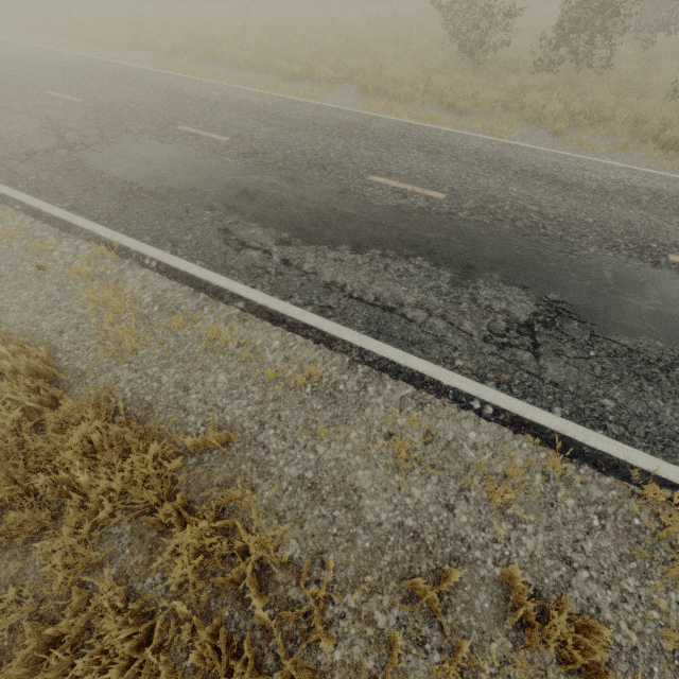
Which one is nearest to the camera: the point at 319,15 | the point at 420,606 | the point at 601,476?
the point at 420,606

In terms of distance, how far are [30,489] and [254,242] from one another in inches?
154

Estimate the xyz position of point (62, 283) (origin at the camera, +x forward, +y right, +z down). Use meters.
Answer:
(4.92, -4.02, -0.81)

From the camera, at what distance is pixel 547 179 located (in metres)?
6.70

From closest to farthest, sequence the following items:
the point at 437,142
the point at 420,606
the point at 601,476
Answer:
1. the point at 420,606
2. the point at 601,476
3. the point at 437,142

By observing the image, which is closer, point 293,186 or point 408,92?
point 293,186

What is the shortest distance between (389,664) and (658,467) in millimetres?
2939

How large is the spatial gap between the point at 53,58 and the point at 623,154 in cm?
1812

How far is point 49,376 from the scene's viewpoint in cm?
385

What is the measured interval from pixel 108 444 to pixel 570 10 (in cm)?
1610

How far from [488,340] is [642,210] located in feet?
15.1

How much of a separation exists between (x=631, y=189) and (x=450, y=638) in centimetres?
810

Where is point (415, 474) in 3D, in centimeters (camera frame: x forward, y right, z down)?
(329, 73, 131)

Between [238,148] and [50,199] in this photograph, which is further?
[238,148]

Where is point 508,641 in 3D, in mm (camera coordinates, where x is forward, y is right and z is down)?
(2531, 1262, 2250)

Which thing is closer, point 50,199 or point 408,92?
point 50,199

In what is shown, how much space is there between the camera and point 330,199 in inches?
237

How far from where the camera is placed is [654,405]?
3584mm

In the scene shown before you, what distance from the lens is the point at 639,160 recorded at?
795 centimetres

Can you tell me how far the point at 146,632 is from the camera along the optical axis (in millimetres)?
2500

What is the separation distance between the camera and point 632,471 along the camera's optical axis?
3227 millimetres

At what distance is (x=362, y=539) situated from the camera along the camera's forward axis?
293 centimetres

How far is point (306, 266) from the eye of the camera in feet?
16.2
